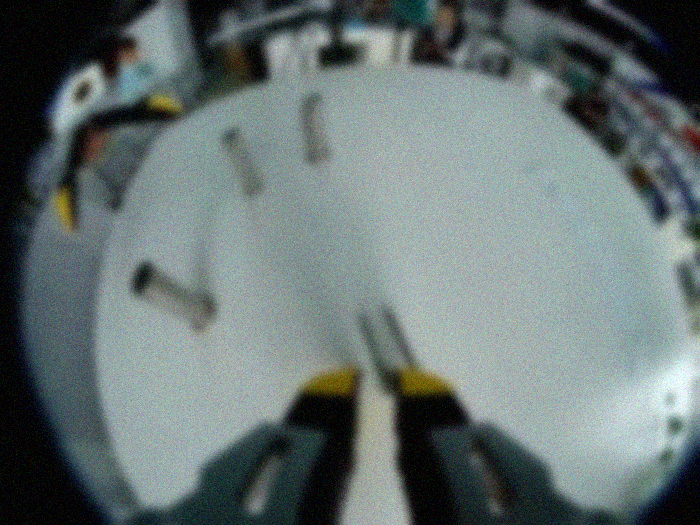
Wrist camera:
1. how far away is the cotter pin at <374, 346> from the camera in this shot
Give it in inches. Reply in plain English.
The cotter pin at <374, 346> sits 5.1 inches from the camera.
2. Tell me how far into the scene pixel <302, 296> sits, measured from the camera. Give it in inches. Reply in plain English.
Seen from the camera, pixel <302, 296> lies at a depth of 5.6 inches.
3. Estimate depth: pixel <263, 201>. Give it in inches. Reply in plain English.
Pixel <263, 201> appears at a camera distance of 7.0 inches.
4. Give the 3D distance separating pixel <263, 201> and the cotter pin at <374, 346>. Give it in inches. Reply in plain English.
A string stretched from pixel <263, 201> to the cotter pin at <374, 346> would measure 5.8 inches.
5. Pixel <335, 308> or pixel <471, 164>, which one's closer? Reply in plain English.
In this photo, of pixel <471, 164> and pixel <335, 308>, the one closer to the camera is pixel <335, 308>.
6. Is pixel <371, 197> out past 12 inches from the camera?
No
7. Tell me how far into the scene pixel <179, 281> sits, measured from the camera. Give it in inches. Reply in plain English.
Along the camera's viewing axis, pixel <179, 281> is 5.7 inches out.
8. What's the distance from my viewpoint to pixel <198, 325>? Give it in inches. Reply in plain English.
The camera sees pixel <198, 325> at a depth of 5.0 inches.
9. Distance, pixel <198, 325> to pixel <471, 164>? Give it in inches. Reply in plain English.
Measured in 3D, the distance from pixel <198, 325> to pixel <471, 164> is 11.3 inches.
